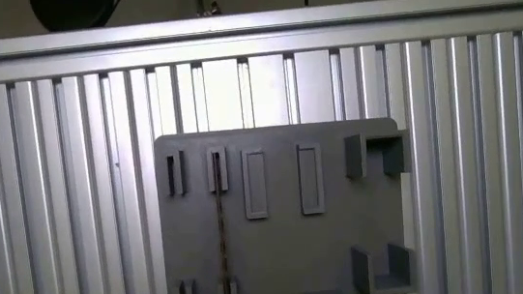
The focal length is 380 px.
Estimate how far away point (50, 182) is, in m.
0.326
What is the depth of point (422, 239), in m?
0.334
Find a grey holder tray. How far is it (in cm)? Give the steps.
Position in the image: (311, 191)
Edges: (166, 260), (403, 239)
Apparent size = √((403 − 166)² + (260 − 239)²) = 238 px
Real size ≈ 20.4 cm
Depth = focal length × real size / apparent size = 380 × 20.4 / 238 = 32.6 cm
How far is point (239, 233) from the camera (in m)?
0.323
